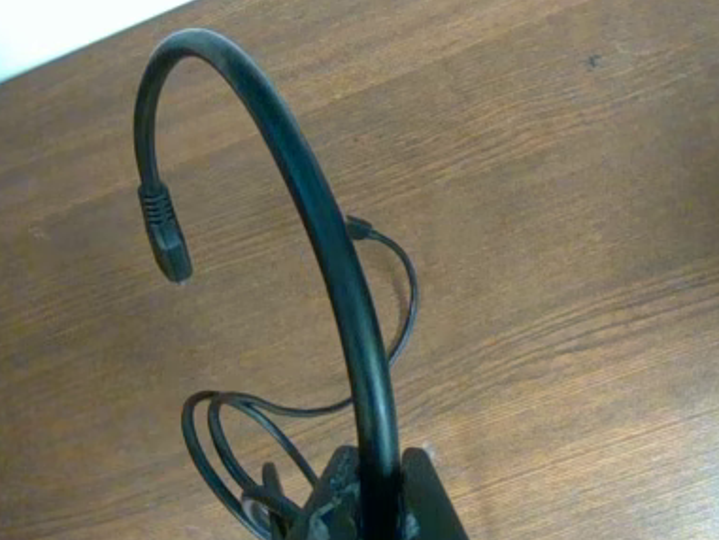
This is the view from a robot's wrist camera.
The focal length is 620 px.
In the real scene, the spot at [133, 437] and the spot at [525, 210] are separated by 37.0 centimetres, point to point.
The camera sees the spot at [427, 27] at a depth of 52.5 centimetres.
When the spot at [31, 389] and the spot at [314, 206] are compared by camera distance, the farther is the spot at [31, 389].
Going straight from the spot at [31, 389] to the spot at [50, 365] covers 2.6 centimetres.
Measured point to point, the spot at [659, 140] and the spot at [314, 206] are 46.1 centimetres apart.
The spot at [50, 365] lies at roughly 53.9 centimetres from the camera.
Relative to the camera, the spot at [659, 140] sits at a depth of 47.3 centimetres.
